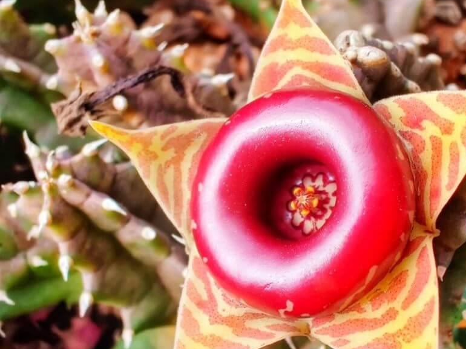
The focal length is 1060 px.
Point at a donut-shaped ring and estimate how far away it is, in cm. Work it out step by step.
Pixel: (302, 202)
Edge pixels: (244, 300), (361, 104)
Apparent size = √((361 − 244)² + (300 − 104)²) = 228 px
Actual size ≈ 2.4 cm
Distance = focal length × actual size ÷ apparent size = 1060 × 2.4 ÷ 228 = 11.2 cm
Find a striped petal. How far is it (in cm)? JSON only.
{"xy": [449, 133], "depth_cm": 10.9}
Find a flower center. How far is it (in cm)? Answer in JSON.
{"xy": [311, 202], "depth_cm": 11.3}
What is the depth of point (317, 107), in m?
0.109
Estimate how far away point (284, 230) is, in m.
0.116
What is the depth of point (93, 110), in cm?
13.4
